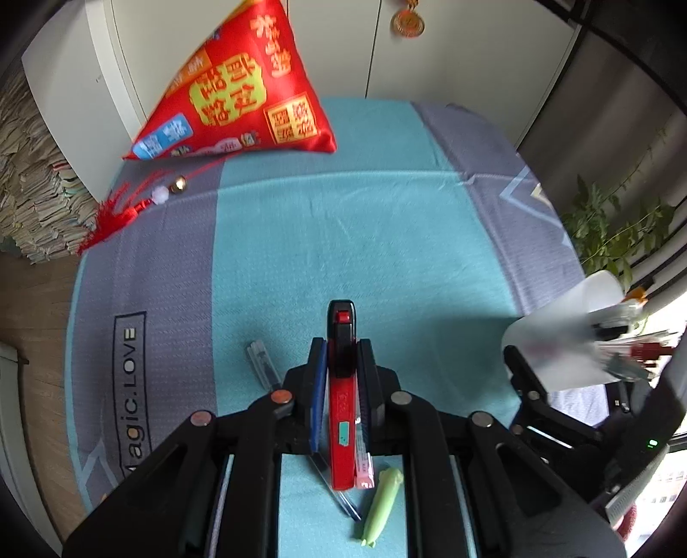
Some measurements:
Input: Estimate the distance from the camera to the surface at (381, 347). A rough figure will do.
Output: 18 cm
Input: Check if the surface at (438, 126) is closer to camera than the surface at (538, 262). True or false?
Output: false
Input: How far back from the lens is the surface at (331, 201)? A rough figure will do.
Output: 22 cm
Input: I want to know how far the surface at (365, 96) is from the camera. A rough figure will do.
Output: 49 cm
